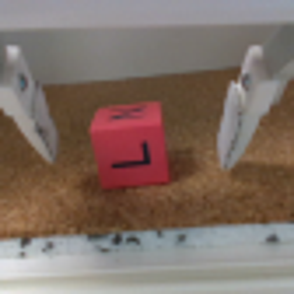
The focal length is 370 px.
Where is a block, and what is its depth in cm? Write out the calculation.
Pixel: (127, 141)
Endpoints: (96, 150), (162, 141)
Apparent span = sqrt((162 - 96)^2 + (150 - 141)^2) = 67 px
Real span: about 3.2 cm
Distance = focal length * real span / apparent span = 370 * 3.2 / 67 = 17.7 cm
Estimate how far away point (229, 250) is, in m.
0.156
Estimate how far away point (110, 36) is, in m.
0.414
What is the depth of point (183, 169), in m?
0.200
